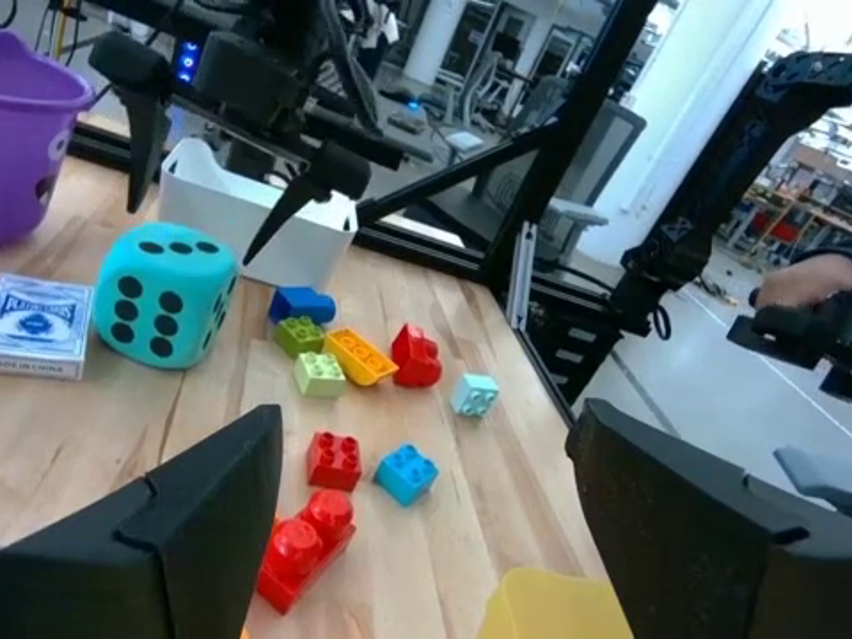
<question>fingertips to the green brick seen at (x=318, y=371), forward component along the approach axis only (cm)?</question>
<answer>About 32.2 cm, forward only.</answer>
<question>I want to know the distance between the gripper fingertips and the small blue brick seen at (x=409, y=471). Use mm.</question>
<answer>I'd put it at 301 mm.</answer>
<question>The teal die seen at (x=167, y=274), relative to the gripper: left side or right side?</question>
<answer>Left!</answer>
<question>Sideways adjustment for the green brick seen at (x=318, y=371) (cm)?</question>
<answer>About 5.7 cm to the left.</answer>
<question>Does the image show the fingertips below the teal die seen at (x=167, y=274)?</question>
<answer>Yes.</answer>
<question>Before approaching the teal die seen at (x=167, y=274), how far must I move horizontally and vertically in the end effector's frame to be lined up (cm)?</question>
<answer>Move 15.0 cm to the left and 4.3 cm down.</answer>
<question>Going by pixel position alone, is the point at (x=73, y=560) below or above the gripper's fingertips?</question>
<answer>In the image, the point at (x=73, y=560) is below the gripper's fingertips.</answer>
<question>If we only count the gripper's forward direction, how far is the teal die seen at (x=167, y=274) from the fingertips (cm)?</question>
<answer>Around 27.5 cm to go.</answer>
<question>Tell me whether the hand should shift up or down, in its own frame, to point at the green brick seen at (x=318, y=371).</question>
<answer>It's down.</answer>
